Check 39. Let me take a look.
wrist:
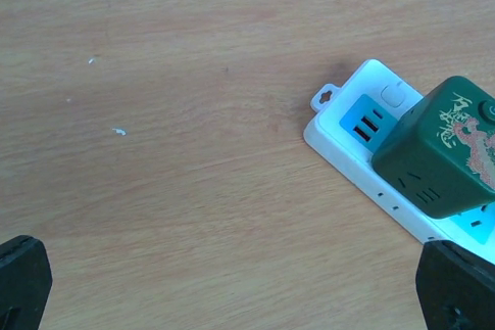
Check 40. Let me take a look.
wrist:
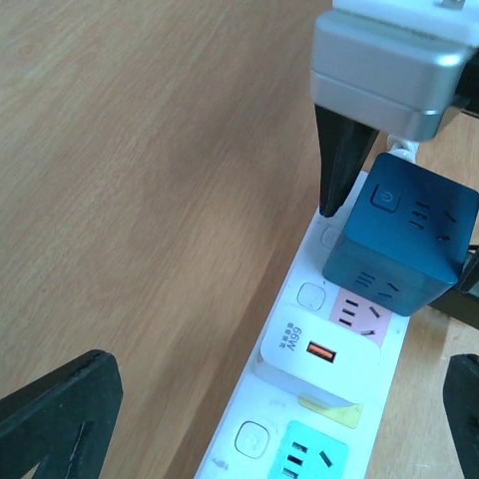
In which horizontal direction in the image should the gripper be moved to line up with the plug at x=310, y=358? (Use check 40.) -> right
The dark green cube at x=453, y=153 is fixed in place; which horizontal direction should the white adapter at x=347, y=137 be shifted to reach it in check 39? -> right
